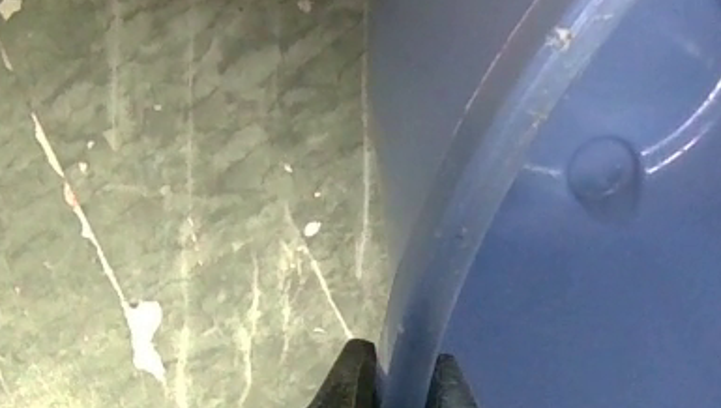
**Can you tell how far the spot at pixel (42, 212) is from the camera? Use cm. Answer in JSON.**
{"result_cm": 31.7}

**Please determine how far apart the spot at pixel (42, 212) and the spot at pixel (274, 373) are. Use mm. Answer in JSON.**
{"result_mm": 117}

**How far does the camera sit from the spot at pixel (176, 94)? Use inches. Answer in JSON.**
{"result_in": 13.1}

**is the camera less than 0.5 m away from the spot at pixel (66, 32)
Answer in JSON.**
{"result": true}

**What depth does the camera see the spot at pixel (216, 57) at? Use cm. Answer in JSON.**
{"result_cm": 33.9}

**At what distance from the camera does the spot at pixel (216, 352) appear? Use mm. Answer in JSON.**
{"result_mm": 350}

